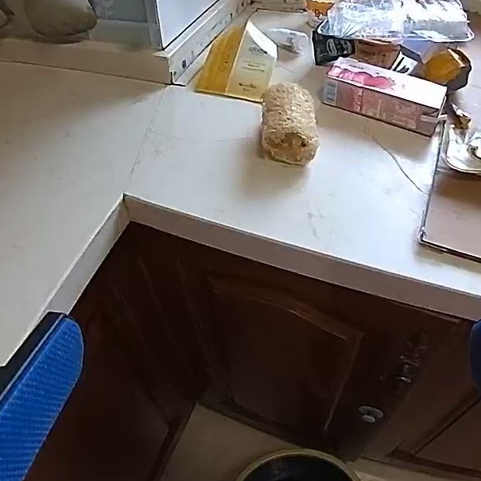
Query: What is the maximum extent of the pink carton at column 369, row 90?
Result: I make the pink carton at column 369, row 90 about 13.2 cm.
